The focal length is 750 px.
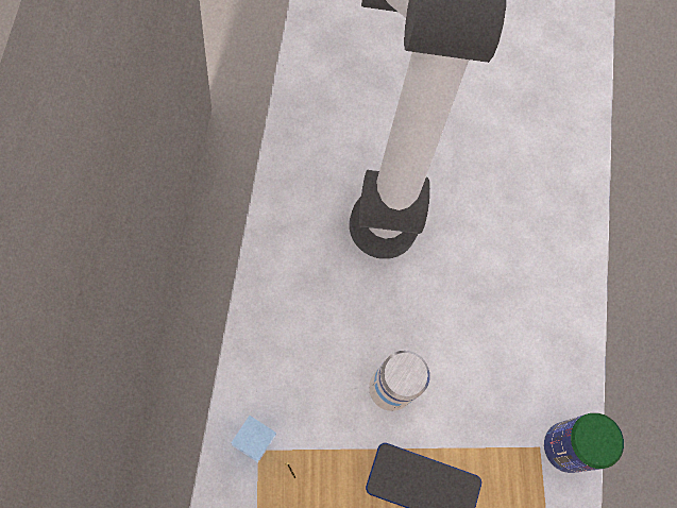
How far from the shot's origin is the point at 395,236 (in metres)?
1.15

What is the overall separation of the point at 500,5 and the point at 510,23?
24.67 inches

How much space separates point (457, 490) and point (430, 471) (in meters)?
0.05

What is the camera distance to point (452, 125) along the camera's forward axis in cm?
126.5

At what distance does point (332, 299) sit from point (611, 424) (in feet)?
1.42

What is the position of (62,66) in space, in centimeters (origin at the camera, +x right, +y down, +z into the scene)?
(-31.3, -21.3, 86.3)

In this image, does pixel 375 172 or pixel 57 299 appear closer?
pixel 57 299

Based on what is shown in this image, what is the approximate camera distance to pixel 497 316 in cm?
116.3

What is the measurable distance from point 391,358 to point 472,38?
431 millimetres

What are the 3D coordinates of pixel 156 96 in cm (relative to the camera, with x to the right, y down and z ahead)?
(-32.6, -28.3, 136.1)

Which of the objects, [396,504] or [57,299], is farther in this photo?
[396,504]

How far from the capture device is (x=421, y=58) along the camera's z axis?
32.39 inches

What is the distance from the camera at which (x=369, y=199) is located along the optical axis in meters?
1.05

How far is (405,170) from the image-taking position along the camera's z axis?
97.9 cm

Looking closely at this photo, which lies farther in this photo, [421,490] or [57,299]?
[421,490]

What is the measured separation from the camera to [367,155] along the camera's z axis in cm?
123.1

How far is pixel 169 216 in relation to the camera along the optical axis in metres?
1.68
